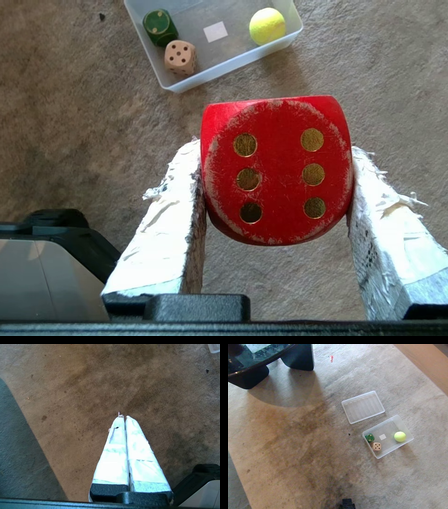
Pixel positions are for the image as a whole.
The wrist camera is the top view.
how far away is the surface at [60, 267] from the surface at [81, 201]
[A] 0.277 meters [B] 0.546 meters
[A] 0.277 meters
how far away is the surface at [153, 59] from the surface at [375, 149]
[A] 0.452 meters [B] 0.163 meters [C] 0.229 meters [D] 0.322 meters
[A] 0.452 meters
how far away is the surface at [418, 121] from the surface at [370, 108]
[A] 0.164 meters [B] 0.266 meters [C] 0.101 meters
[C] 0.101 meters
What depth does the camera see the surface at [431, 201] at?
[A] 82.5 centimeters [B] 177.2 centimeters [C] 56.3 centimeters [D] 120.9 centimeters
[C] 56.3 centimeters
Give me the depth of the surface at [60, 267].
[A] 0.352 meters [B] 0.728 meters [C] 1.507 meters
[A] 0.352 meters
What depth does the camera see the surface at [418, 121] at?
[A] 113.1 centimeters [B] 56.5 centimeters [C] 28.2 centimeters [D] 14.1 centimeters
[B] 56.5 centimeters
